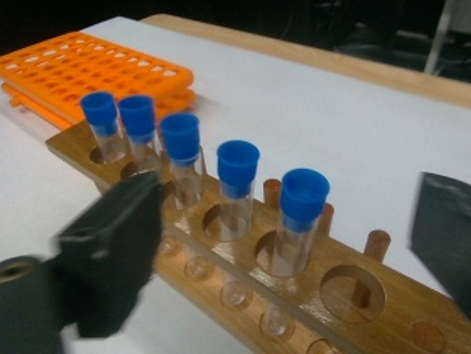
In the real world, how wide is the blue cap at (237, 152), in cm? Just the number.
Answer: 1.3
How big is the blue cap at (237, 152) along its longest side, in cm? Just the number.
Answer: 2.3
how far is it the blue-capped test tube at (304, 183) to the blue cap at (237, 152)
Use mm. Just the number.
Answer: 30
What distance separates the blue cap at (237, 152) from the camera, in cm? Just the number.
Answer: 12.8
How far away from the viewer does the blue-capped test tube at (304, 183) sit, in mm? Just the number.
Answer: 115
